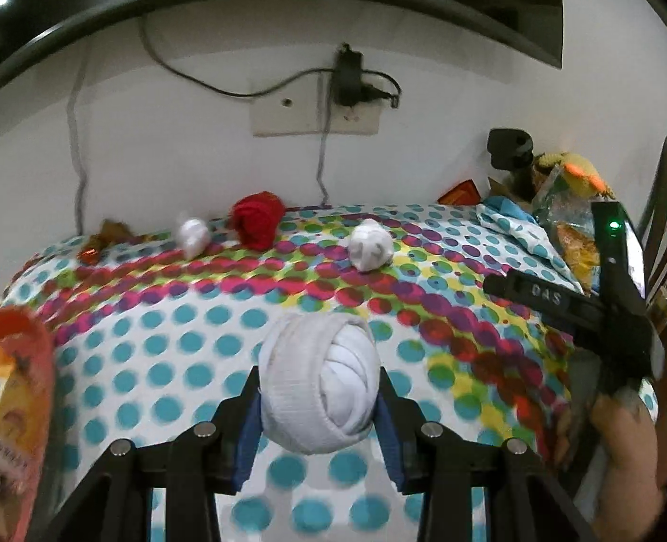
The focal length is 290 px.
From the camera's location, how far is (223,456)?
60mm

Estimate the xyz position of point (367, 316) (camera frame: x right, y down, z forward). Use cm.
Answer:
(3.1, 4.1, 26.2)

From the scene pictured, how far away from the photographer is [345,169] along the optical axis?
1.344ft

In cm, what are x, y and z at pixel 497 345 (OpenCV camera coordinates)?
(15.6, 6.7, 23.8)

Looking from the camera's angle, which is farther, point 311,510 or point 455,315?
point 455,315

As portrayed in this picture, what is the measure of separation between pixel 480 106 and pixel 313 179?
312 mm

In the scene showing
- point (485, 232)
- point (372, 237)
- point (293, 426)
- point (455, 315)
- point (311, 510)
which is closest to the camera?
point (293, 426)

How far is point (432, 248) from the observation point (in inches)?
14.33

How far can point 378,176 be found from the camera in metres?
0.430

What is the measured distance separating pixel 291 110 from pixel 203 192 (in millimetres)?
164

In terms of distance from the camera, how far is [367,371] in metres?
0.098

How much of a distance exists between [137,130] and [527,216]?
0.615m

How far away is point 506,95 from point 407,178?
259mm

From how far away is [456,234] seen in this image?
40.2 cm

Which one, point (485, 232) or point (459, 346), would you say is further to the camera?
point (485, 232)

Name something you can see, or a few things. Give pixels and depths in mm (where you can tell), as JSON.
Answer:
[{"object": "red rolled sock", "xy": [257, 219], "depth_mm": 318}, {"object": "white rolled sock", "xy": [318, 383], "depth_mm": 89}, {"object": "reddish container", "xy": [33, 347]}, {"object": "polka-dot cloth", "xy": [170, 347], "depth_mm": 216}]

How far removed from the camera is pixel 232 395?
0.189 metres

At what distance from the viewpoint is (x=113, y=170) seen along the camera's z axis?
302mm
